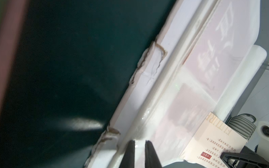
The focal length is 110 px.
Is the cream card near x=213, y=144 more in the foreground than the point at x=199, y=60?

No

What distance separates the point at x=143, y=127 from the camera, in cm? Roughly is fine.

~10 cm

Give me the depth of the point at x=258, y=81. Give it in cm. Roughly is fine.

~57 cm

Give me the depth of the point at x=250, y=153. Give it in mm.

~231 mm

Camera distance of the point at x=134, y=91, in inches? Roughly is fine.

~3 in

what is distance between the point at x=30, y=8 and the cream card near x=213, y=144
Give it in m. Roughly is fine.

~0.29 m

